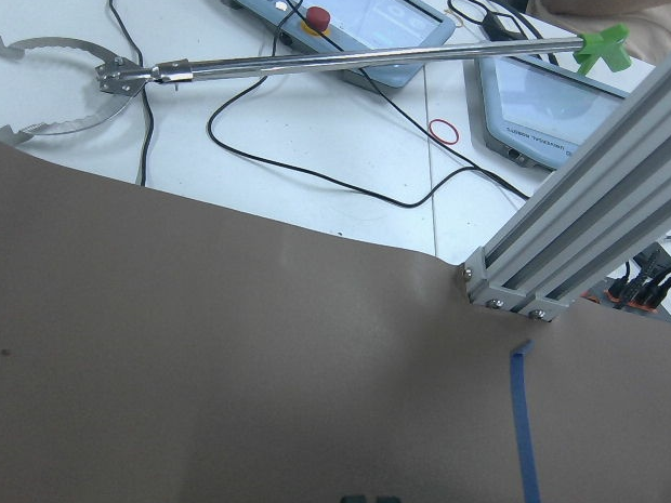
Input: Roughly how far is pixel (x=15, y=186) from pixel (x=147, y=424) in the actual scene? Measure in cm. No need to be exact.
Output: Approx. 16 cm.
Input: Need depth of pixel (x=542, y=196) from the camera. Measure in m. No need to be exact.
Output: Approx. 0.28 m.
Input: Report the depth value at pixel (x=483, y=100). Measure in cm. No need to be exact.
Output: Approx. 66 cm.
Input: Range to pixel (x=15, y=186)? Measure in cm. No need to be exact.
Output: Approx. 28 cm.
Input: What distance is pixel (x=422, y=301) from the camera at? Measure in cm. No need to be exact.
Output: Approx. 33 cm.
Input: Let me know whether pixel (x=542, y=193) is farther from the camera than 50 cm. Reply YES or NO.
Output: NO.
